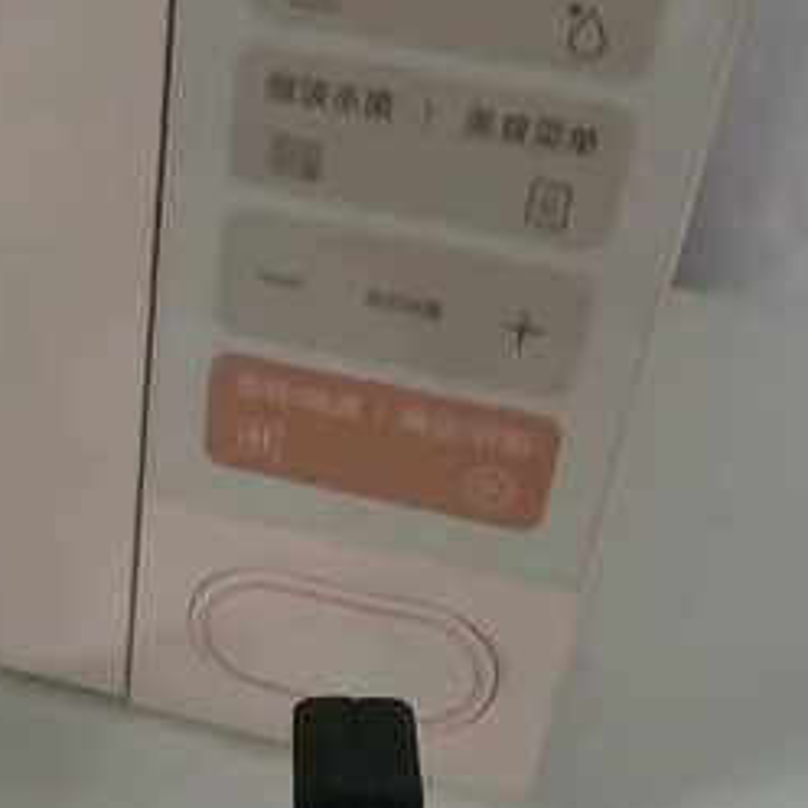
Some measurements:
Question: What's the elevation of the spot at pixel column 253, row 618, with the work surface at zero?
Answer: 4.5 cm

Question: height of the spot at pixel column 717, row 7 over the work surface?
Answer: 16.9 cm

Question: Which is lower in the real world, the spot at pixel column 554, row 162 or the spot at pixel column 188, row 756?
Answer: the spot at pixel column 188, row 756

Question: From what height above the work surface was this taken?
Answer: 21.1 cm

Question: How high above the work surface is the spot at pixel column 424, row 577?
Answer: 6.4 cm

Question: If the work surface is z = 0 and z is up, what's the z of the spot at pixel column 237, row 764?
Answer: 0.0 cm

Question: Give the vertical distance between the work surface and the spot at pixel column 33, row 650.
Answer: 2.1 cm

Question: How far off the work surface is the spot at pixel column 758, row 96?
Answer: 4.6 cm

